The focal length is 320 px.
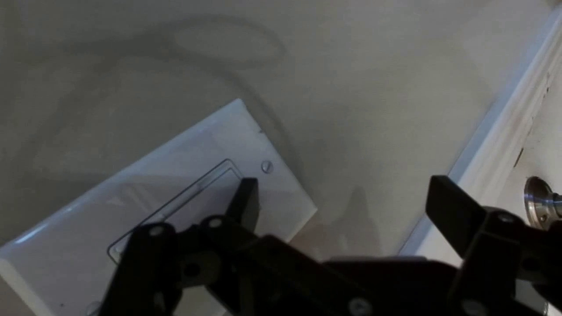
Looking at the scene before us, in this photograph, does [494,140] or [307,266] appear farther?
[494,140]

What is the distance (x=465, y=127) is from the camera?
309 mm

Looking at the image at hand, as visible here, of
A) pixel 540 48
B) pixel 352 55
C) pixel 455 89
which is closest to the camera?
pixel 352 55

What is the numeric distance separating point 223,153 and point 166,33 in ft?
0.225

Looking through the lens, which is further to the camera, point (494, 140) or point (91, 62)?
point (494, 140)

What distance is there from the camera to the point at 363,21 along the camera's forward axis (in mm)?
257

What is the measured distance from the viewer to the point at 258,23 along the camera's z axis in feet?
0.653

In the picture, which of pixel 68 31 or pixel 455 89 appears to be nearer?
pixel 68 31

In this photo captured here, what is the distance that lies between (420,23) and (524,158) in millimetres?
213

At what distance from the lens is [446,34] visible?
1.069ft

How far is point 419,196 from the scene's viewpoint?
250 mm

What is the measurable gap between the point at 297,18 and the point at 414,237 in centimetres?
17.6

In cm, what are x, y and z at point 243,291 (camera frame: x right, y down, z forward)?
(-1.2, 4.1, 10.0)

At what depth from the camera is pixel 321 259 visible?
0.624ft

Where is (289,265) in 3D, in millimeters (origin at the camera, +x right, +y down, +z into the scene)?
(2, 28, 85)

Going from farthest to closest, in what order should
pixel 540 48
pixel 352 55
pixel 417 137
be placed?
pixel 540 48
pixel 417 137
pixel 352 55

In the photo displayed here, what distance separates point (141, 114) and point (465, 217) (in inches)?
5.83

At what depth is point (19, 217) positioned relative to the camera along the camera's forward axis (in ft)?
0.397

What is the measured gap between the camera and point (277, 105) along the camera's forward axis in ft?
0.638

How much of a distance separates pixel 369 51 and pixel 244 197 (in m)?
0.177

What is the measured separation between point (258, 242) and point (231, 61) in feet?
0.397

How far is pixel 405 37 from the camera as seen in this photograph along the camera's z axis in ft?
0.933

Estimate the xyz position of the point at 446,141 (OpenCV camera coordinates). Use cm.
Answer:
(14.6, -1.5, 28.6)
